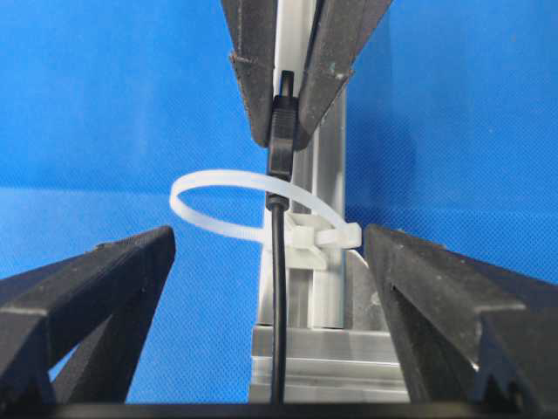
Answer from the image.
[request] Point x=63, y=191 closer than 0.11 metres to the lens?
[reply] No
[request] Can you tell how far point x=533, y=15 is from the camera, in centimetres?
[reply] Approx. 27.5 centimetres
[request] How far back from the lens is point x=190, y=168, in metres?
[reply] Approx. 0.250 metres
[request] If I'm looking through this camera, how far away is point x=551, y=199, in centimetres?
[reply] Approx. 23.7 centimetres
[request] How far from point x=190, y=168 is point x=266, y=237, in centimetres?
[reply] Approx. 6.9 centimetres
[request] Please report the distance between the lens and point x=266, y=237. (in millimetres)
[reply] Approx. 198 millimetres
